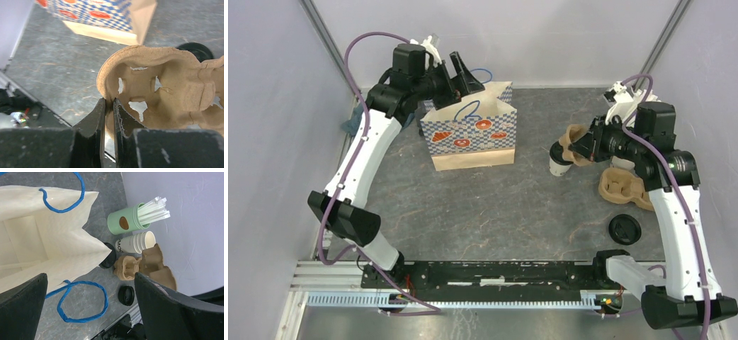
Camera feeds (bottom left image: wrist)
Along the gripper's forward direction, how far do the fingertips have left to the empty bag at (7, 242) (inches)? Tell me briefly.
The axial distance from the jaws to the empty bag at (7, 242) is 8.4 in.

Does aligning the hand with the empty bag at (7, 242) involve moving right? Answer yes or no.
no

